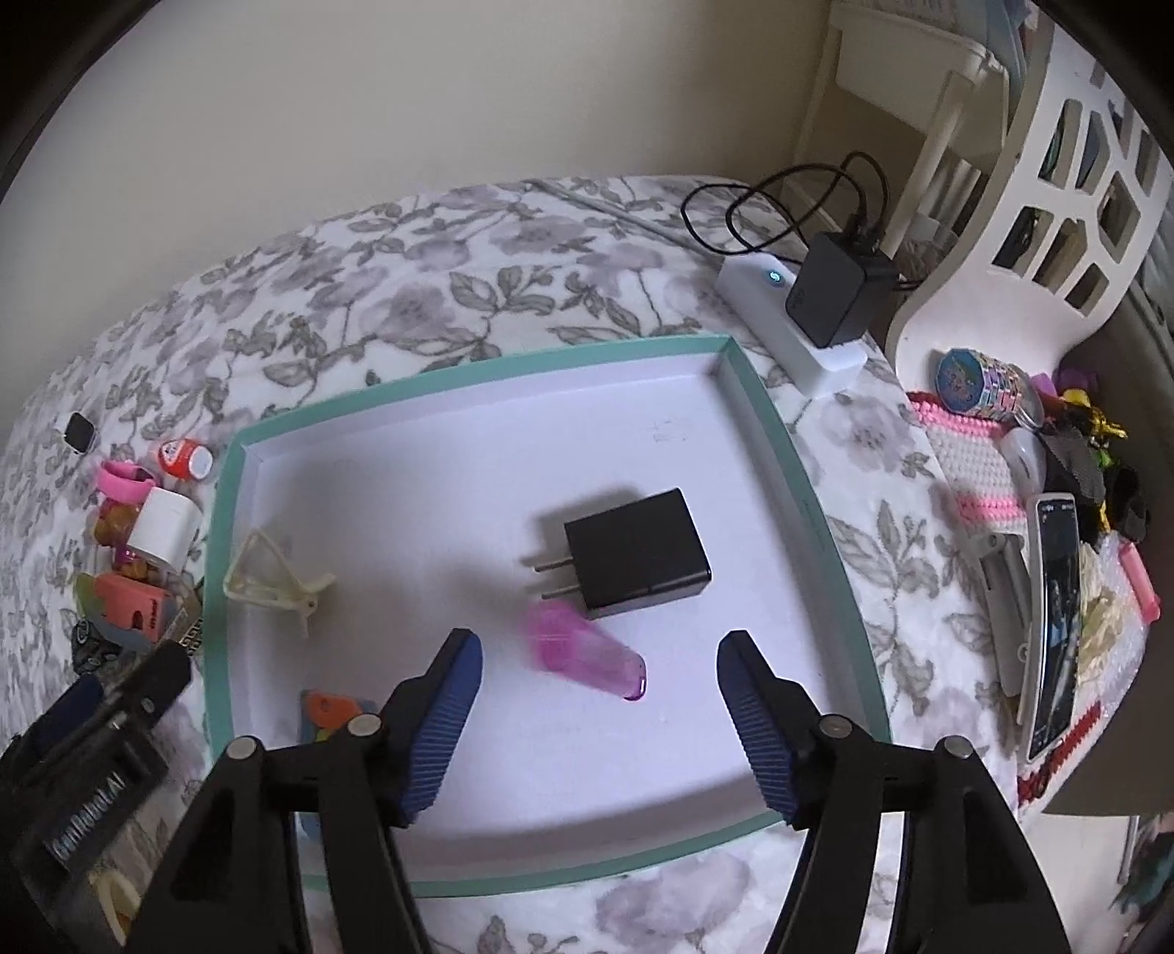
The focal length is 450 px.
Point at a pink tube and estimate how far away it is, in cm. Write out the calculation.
Position in the image: (587, 649)
Opposite edges: (527, 621), (647, 681)
Size in pixels = sqrt((647 - 527)**2 + (681 - 621)**2) = 134 px
Actual size ~ 5.7 cm
Depth = focal length * actual size / size in pixels = 450 * 5.7 / 134 = 19.1 cm
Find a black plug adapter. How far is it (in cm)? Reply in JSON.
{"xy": [638, 551], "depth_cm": 17.6}
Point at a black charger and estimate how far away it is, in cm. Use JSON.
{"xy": [821, 309], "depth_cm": 21.8}
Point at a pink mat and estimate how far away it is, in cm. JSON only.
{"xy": [976, 470], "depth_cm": 26.3}
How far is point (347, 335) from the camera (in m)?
0.26
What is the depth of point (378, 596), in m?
0.19
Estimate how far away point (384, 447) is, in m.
0.22
